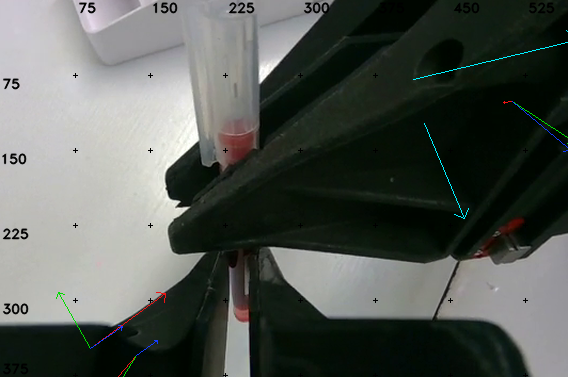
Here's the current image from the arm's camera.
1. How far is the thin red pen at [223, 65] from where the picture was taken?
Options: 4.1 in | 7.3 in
4.1 in
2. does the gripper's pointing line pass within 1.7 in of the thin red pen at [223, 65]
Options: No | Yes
No
